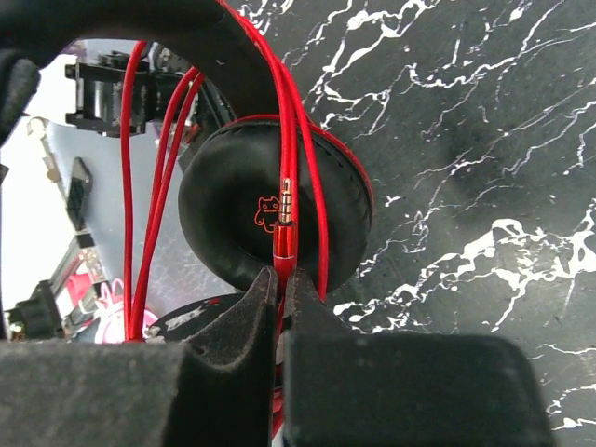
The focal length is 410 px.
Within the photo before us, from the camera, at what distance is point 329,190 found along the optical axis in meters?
0.175

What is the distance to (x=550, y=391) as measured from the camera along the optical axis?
0.292 metres

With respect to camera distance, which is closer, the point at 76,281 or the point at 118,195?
the point at 118,195

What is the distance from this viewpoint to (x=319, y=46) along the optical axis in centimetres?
38.3

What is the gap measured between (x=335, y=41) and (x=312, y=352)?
0.383m

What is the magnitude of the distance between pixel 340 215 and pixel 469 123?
0.602 feet

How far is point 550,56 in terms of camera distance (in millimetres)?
262

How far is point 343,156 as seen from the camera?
0.181 meters

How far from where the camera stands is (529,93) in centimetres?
27.4

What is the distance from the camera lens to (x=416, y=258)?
34.9 centimetres

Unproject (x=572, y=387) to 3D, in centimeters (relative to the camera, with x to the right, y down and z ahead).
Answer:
(19.7, 11.8, 28.2)

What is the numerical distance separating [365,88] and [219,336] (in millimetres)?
320

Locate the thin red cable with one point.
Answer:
[127,187]

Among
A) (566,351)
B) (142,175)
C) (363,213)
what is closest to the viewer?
(363,213)

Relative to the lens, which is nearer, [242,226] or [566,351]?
[242,226]

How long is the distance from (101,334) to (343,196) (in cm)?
80.5

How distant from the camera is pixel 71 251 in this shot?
0.880m

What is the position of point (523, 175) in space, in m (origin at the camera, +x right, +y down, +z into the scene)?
(0.161, -0.034, 0.284)
